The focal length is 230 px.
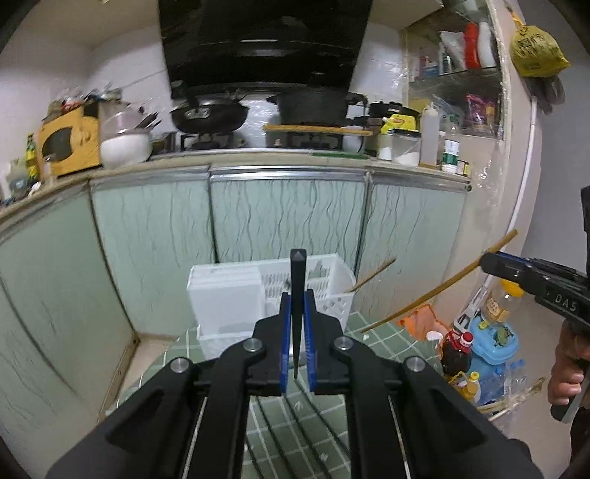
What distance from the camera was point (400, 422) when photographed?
0.169 feet

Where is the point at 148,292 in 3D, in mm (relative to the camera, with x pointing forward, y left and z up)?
(718, 539, -192)

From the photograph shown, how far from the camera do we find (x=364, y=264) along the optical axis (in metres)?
0.74

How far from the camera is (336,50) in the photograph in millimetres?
762

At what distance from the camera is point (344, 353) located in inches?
2.88

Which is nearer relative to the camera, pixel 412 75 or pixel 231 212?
pixel 231 212

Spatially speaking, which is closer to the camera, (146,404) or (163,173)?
(146,404)

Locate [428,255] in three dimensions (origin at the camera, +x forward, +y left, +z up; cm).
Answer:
(77.0, -50.0, -5.8)

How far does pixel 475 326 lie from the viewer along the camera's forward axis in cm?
66.7

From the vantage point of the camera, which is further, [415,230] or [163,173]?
[415,230]

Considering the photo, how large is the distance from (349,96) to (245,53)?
0.51m

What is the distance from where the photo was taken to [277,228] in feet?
2.22

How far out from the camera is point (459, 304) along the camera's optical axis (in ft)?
2.41

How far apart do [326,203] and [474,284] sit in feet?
2.11

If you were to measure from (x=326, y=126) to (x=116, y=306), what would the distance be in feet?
3.49

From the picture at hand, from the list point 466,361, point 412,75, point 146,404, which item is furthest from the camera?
point 412,75

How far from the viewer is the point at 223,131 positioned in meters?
0.81

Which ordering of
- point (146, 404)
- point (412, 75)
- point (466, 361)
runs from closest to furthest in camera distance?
point (146, 404) < point (466, 361) < point (412, 75)

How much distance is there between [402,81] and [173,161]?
1241 mm

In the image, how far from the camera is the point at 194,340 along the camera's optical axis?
0.41 meters

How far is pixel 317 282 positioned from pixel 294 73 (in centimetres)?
98.1

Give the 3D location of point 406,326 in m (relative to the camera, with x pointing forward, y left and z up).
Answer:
(0.683, -0.377, -0.292)

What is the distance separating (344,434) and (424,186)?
706 mm
